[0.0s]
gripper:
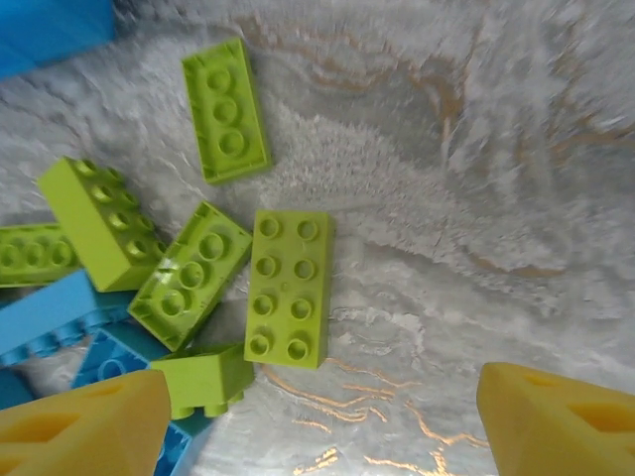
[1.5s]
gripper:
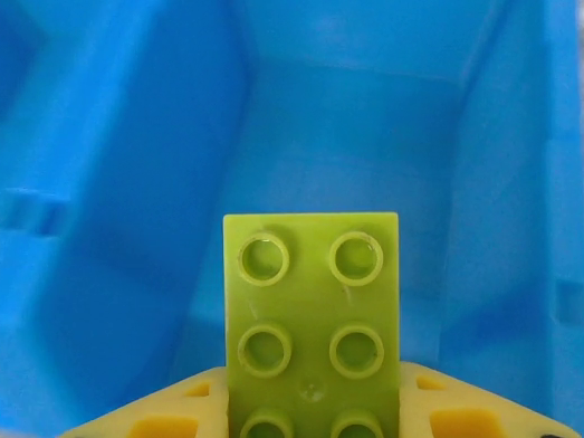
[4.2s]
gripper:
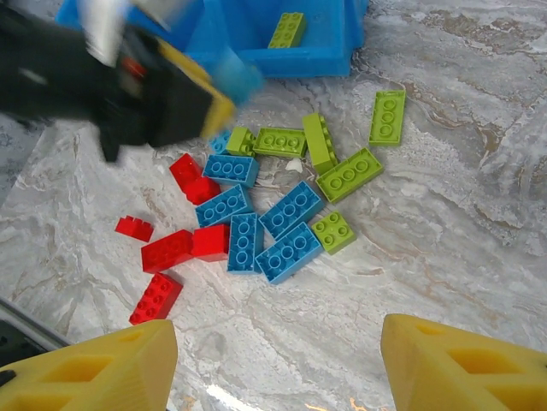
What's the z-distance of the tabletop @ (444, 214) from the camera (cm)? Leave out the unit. 31.2
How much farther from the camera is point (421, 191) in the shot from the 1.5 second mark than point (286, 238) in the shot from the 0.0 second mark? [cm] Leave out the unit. 7.4
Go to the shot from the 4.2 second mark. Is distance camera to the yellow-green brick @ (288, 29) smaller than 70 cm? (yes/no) yes
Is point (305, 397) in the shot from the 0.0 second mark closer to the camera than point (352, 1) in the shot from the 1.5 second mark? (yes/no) yes
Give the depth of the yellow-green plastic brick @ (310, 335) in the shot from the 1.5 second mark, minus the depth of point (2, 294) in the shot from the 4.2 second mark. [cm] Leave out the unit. -43.5
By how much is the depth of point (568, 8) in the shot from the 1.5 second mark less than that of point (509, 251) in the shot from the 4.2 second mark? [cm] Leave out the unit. 14.4
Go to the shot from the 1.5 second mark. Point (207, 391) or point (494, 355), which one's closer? point (207, 391)
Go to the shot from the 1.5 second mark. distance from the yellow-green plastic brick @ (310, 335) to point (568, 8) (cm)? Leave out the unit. 14.0
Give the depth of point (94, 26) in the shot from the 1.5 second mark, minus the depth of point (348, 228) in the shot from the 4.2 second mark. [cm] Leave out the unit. -16.9
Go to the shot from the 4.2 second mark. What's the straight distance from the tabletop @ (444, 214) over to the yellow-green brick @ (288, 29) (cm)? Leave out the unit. 30.6
